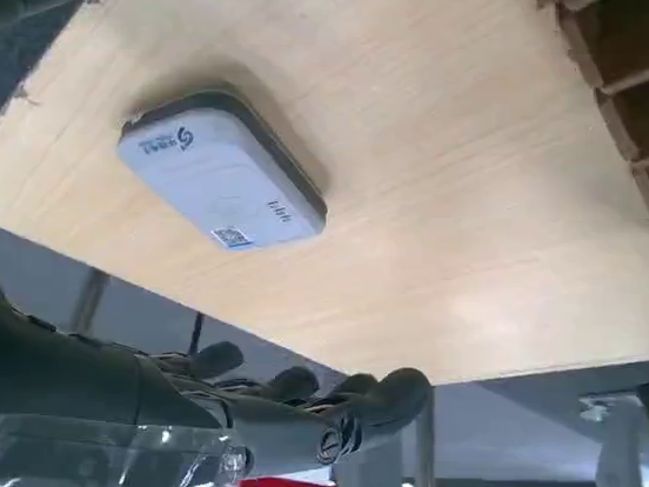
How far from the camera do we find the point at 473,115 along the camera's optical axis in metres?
0.30

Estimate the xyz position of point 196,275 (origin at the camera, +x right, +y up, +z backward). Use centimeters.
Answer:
(-12.6, -3.2, -49.5)

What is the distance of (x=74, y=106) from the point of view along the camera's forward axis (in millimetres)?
316

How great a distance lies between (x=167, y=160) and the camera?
1.036 feet

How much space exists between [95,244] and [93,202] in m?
0.07

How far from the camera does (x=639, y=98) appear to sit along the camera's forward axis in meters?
0.17

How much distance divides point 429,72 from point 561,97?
7.2 cm

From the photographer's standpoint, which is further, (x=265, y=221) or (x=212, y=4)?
(x=265, y=221)

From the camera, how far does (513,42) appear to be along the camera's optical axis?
0.833 ft

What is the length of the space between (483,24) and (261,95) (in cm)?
12.6

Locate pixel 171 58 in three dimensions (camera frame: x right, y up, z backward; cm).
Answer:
(-8.6, 10.3, -28.2)

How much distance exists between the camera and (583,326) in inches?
20.27

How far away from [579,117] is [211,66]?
0.676 ft

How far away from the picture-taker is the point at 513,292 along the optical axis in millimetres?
462

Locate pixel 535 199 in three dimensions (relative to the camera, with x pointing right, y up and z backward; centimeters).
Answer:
(14.2, 3.0, -35.0)

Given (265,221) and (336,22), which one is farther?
(265,221)

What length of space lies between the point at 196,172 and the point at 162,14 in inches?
3.70

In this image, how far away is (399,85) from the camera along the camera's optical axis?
28.4 cm

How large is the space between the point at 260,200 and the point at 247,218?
1.03 inches

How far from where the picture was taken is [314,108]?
0.999 feet
